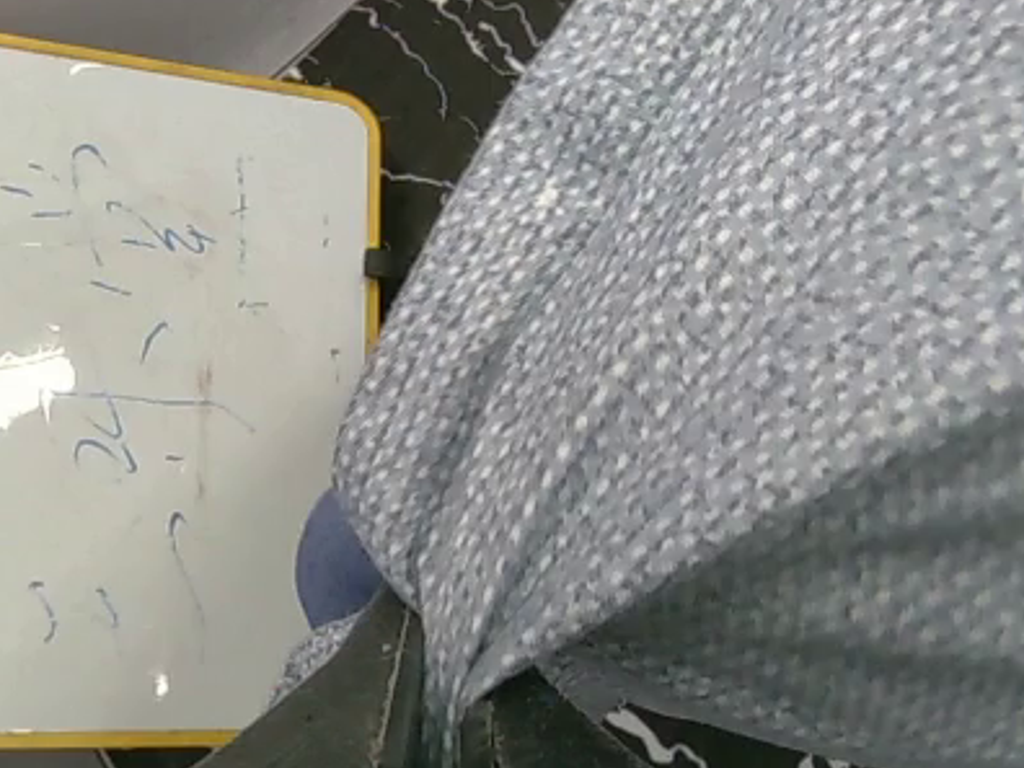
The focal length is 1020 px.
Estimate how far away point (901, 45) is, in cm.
9.5
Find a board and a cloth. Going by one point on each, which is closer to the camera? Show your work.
Board: at (115, 298), depth ≈ 42.3 cm
Cloth: at (831, 389), depth ≈ 8.8 cm
Comparison: 8.8 < 42.3
Closer to the camera: cloth
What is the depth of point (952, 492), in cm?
10.1
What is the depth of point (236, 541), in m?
0.418
